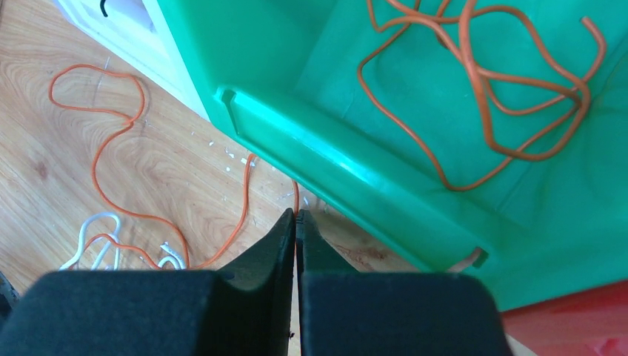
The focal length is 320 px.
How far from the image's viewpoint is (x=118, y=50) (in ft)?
0.495

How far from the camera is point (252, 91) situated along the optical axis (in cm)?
11.4

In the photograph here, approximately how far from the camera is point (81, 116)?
22.6 centimetres

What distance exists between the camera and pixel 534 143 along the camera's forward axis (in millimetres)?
110

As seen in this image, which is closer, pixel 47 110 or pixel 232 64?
pixel 232 64

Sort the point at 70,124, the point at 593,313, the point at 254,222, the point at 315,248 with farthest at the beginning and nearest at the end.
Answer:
1. the point at 70,124
2. the point at 254,222
3. the point at 315,248
4. the point at 593,313

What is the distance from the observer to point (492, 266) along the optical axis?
3.14 inches

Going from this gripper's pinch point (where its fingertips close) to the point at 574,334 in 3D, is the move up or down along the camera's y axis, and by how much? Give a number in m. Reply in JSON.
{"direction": "down", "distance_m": 0.017}

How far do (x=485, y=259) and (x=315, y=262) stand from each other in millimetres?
44

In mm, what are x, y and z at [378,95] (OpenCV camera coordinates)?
(28, -34, 133)

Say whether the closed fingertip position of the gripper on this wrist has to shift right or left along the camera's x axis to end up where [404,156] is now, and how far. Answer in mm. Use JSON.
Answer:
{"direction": "right", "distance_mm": 44}

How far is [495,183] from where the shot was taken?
0.380ft

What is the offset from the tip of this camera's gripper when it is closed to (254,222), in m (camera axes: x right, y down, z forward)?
(-0.024, 0.004, 0.017)

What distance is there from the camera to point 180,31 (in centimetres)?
9.1

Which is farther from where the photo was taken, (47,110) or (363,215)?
(47,110)

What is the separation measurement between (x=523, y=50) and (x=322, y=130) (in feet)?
0.254

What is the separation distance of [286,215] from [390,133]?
0.055 meters

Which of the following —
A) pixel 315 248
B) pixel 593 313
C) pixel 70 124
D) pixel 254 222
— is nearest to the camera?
pixel 593 313

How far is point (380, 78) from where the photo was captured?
0.436 ft

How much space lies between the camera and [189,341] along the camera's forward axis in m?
0.030

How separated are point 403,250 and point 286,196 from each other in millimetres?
73

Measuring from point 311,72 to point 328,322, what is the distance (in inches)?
5.07

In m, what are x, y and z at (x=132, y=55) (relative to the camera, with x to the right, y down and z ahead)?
(-0.081, -0.055, 0.144)

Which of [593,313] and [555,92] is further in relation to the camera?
[555,92]

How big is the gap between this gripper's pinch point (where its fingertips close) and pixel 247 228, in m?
0.035

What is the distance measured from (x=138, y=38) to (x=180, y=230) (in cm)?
10.6

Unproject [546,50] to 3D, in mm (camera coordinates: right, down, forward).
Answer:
(79, -42, 106)
